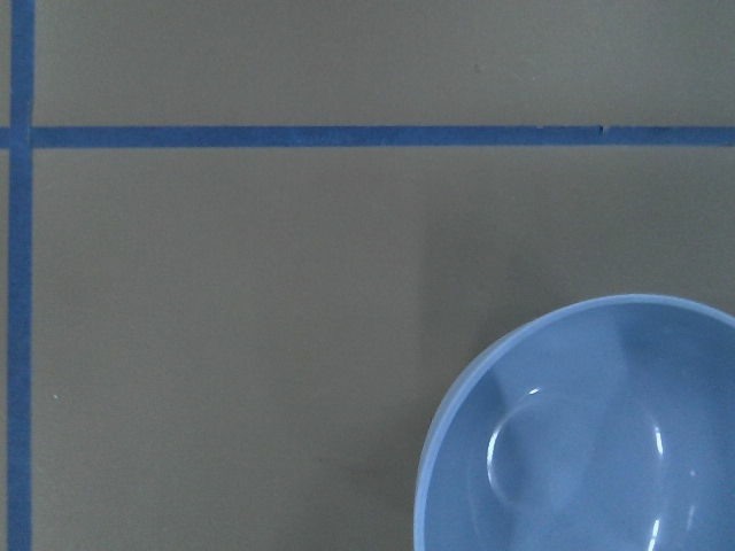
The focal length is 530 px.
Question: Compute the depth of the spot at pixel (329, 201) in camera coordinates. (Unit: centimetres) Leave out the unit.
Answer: 24.1

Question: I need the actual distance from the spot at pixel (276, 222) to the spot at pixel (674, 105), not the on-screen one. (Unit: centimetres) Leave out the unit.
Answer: 19.8

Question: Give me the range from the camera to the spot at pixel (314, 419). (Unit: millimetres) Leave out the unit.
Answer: 238

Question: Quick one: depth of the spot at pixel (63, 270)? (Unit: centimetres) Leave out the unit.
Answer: 23.1

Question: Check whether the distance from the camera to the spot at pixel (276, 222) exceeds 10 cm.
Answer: Yes.

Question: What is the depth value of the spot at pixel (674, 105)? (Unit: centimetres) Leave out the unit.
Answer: 25.6

